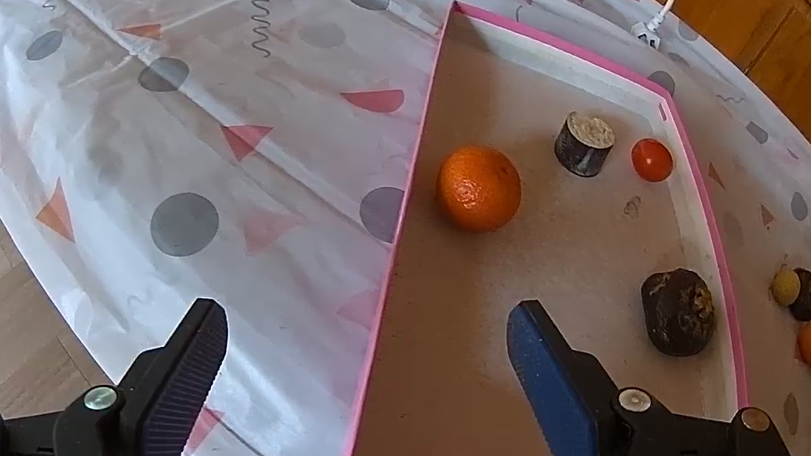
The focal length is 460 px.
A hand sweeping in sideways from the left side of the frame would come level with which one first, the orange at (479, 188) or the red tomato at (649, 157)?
The orange
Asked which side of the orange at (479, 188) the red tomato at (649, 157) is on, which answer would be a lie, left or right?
Left
